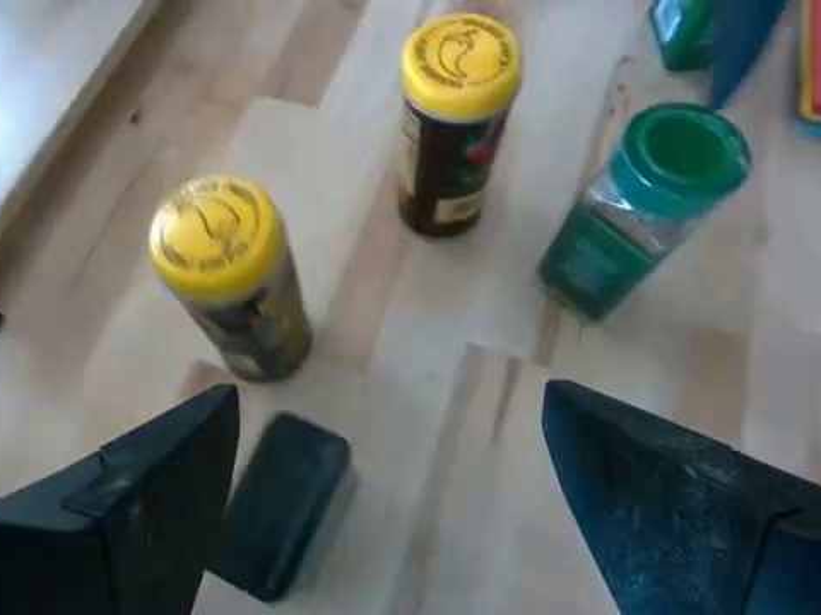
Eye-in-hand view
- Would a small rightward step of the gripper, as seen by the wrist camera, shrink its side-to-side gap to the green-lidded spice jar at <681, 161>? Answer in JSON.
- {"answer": "yes"}
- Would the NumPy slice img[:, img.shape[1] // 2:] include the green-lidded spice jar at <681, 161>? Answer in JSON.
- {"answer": "yes"}
